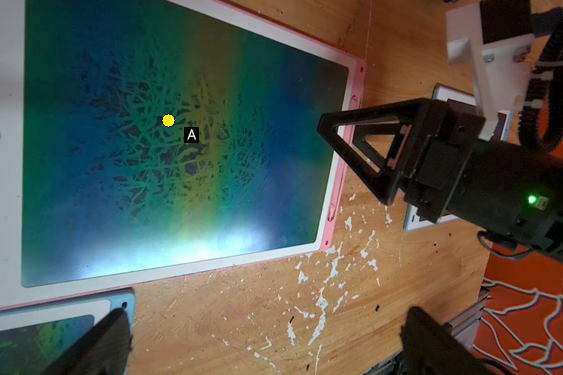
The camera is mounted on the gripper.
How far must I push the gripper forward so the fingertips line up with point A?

About 11 cm, forward only.

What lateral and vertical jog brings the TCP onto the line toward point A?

6 cm left and 3 cm up in the gripper frame.

